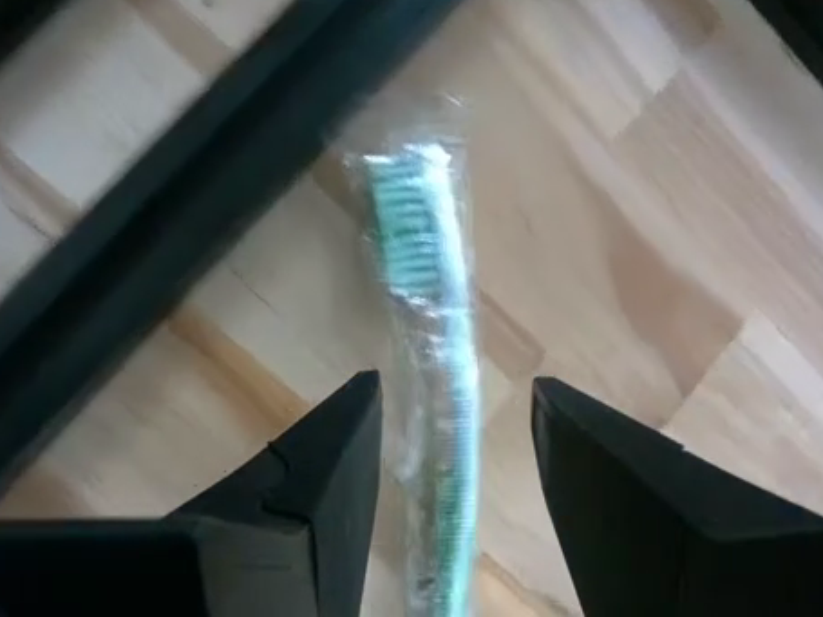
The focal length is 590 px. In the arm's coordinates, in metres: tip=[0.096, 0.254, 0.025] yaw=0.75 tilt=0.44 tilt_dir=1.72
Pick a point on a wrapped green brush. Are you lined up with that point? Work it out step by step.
Wrapped green brush: pixel (429, 357)
Spot straight below the gripper: (436, 389)
Offset right in the image ≈ 0.000 m
Offset up in the image ≈ 0.007 m
Image right, in the arm's axes = (cos(yaw), sin(yaw)) = (cos(0.75), sin(0.75)) = (0.732, 0.682)
Image up, in the arm's axes = (-sin(yaw), cos(yaw)) = (-0.682, 0.732)
Move = offset right × image right + offset up × image up = 0.000 × (0.732, 0.682) + 0.007 × (-0.682, 0.732) = (-0.005, 0.005) m
Goal = tip + move = (0.096, 0.254) + (-0.005, 0.005) = (0.091, 0.259) m
Length of the move = √((-0.005)² + 0.005²) = 0.007 m
Lined up (within 0.02 m)? 0.007 < 0.02, so yes
